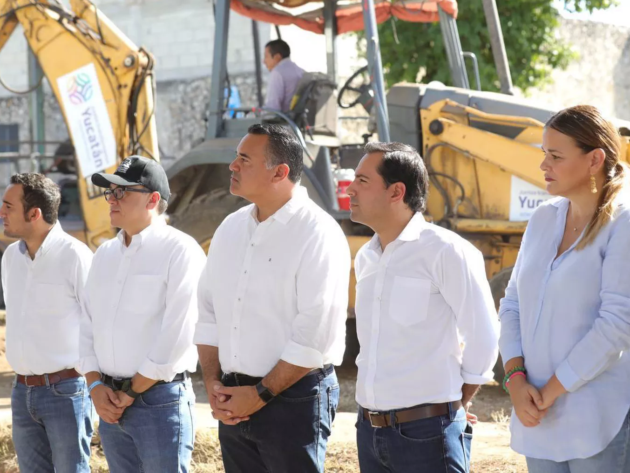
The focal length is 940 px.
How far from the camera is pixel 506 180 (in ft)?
23.2

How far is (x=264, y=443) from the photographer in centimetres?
312

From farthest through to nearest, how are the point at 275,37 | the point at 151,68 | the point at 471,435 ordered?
the point at 275,37, the point at 151,68, the point at 471,435

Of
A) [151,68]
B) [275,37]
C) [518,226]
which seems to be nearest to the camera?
[518,226]

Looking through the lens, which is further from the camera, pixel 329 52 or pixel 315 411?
pixel 329 52

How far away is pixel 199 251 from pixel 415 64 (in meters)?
10.7

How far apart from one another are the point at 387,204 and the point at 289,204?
1.27ft

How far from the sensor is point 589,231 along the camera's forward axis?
8.83 ft

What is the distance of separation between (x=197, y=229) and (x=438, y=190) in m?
2.18

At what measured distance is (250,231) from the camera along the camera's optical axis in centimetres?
332

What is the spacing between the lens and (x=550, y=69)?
15.5m

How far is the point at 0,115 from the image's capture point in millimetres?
21082

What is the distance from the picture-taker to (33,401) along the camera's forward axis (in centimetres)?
387

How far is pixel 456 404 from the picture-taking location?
2955mm

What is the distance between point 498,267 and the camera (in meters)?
7.21

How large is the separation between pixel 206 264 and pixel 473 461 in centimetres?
206

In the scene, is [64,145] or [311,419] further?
[64,145]

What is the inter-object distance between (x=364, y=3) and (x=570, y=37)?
13.7 metres

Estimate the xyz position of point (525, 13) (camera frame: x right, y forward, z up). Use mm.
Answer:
(3209, 14331, 3395)

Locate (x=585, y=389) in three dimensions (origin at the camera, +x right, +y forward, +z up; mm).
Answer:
(758, 2639, -428)

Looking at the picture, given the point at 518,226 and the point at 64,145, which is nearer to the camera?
the point at 518,226

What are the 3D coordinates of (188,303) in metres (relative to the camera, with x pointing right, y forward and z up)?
(-0.47, 3.50, -0.25)

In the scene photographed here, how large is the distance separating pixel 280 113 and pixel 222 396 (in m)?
4.30
